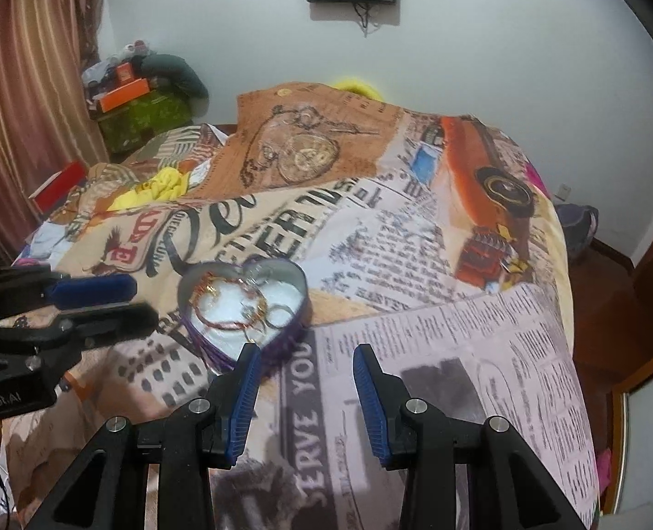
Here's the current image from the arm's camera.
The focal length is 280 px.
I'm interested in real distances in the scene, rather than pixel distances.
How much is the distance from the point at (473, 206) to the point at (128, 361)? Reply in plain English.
Going straight from the point at (473, 206) to the point at (128, 361) covers 0.565 meters.
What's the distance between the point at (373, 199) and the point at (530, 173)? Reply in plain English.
The point at (373, 199) and the point at (530, 173) sit about 0.481 meters from each other.
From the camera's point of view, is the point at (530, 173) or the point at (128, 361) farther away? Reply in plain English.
Ranking the point at (128, 361) and the point at (530, 173) by depth, the farther comes out as the point at (530, 173).
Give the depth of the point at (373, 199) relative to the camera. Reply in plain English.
Measured from the camera, the point at (373, 199) is 0.376 meters away.
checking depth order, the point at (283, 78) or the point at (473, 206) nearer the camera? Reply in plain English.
Between the point at (283, 78) and the point at (473, 206), the lens is nearest to the point at (473, 206).
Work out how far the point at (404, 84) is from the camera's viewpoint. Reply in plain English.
The point at (404, 84) is at a depth of 1.112 meters.
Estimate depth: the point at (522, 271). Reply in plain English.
The point at (522, 271) appears at a camera distance of 0.272 meters.
